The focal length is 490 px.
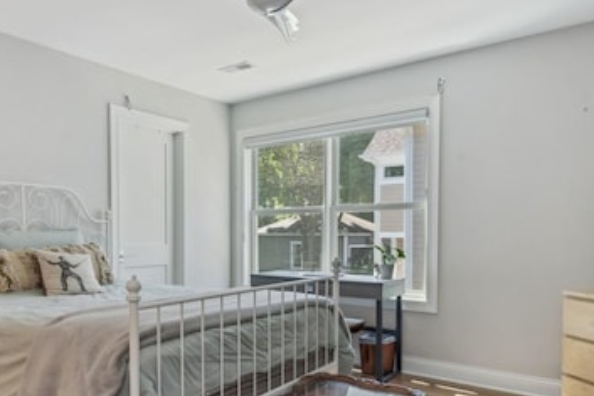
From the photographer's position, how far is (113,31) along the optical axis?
3330mm

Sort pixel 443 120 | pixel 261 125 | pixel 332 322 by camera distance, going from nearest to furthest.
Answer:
pixel 332 322 → pixel 443 120 → pixel 261 125

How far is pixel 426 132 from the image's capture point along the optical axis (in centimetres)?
430

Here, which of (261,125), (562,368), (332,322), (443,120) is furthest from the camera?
(261,125)

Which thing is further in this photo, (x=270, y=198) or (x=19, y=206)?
(x=270, y=198)

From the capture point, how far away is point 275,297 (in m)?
2.64

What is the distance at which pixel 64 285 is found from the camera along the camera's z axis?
2.73 metres

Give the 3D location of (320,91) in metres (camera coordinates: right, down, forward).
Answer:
(0.19, -1.00, 4.84)

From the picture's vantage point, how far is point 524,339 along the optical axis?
3.80 m

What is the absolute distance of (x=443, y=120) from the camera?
4.21 m

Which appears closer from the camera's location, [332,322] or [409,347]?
[332,322]

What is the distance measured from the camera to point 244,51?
12.7 ft

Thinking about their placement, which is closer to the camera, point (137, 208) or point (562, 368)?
point (562, 368)

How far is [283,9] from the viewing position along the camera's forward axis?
2.36 m

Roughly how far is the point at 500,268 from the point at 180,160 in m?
2.94

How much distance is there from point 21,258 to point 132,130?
70.5 inches

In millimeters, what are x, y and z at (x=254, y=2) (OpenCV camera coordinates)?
(-209, -883, 2278)

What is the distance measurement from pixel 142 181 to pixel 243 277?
1604 mm

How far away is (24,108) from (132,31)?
977 mm

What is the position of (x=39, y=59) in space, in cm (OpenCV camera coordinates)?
(-194, -104, 347)

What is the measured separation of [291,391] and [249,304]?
0.47m

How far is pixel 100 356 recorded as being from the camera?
1552 millimetres

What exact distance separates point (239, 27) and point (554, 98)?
2285 mm
